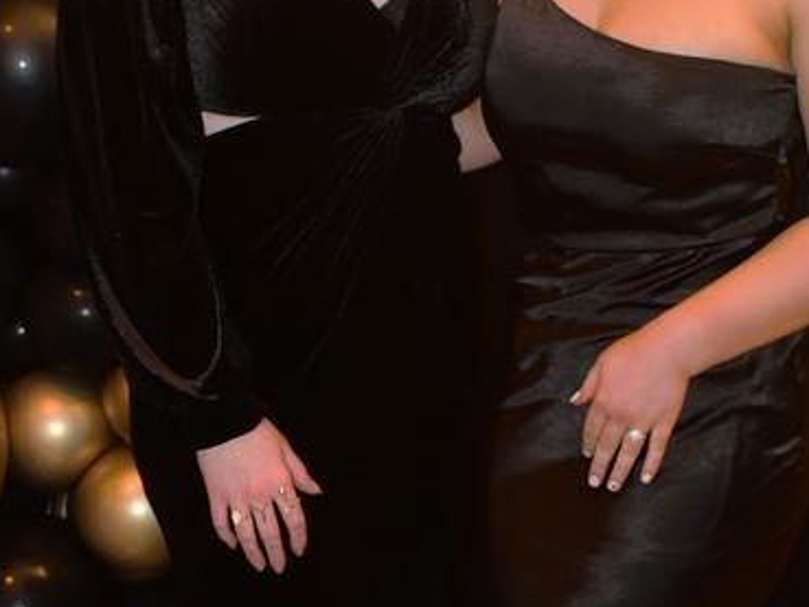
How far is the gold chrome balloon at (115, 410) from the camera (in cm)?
262.7
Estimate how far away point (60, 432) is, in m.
2.639
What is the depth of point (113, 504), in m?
2.584
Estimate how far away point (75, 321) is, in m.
2.576
